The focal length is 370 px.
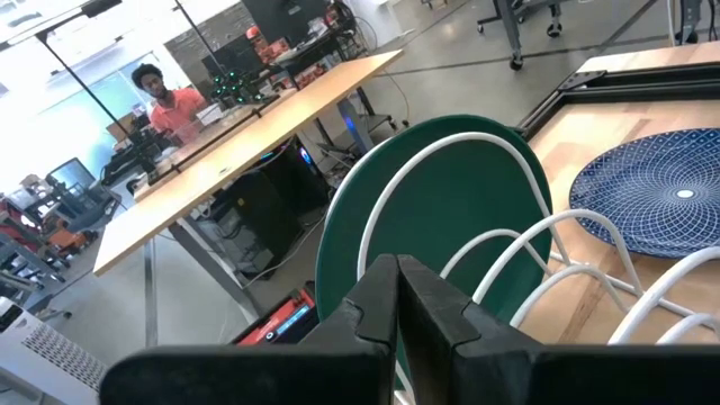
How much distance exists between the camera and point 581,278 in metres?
0.386

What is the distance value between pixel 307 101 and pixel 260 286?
116.3cm

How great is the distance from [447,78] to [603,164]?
10.866 feet

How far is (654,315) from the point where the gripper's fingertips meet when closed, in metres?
0.341

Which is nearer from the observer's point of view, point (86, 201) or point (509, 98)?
point (509, 98)

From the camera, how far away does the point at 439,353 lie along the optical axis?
0.066m

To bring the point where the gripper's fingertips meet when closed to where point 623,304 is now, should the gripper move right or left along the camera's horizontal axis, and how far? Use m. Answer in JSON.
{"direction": "right", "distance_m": 0.228}

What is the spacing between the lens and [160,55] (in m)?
3.126

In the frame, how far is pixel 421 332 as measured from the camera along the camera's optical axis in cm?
7.7

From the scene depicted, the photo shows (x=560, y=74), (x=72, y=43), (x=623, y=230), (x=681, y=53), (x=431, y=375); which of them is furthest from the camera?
(x=72, y=43)

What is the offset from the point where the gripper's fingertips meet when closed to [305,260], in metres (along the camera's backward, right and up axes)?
(-2.167, -0.371, -0.321)

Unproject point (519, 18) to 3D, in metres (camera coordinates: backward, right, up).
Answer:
(-3.558, 1.535, 1.845)

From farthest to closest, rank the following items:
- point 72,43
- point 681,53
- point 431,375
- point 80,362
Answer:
1. point 72,43
2. point 80,362
3. point 681,53
4. point 431,375

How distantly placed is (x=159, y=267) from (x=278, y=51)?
2183 millimetres

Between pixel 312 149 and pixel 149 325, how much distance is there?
183.9cm

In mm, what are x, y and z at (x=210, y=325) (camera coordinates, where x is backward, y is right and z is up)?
(-2190, -920, -724)

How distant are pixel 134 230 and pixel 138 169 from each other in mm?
964

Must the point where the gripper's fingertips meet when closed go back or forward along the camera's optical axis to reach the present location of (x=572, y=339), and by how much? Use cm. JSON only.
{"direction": "forward", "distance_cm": 23.3}

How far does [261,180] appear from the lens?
2303 mm

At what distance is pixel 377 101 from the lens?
11.777 feet

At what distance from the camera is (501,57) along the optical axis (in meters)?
3.287

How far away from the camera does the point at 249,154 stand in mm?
1753

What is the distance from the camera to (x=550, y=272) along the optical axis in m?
0.366

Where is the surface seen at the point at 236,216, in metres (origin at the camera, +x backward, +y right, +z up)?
(-2.156, -0.749, -0.063)

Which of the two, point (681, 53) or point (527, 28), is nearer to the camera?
point (681, 53)

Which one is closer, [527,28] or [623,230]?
[623,230]

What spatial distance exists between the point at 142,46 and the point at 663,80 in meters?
3.660
